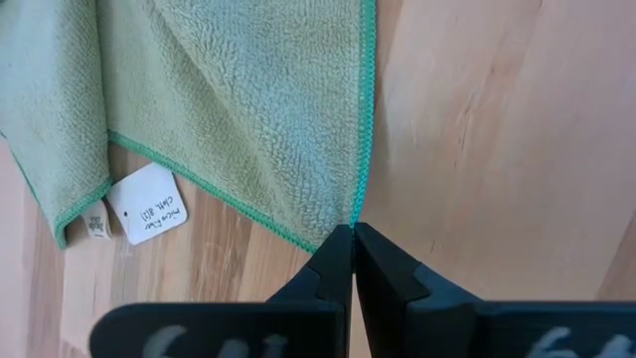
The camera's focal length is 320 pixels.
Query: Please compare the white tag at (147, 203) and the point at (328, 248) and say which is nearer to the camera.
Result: the point at (328, 248)
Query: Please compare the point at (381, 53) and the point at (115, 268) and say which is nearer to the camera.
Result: the point at (381, 53)
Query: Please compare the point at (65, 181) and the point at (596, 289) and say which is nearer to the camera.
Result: the point at (596, 289)
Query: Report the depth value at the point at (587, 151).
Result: 10.3 cm
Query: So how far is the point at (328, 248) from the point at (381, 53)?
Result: 7.9 cm
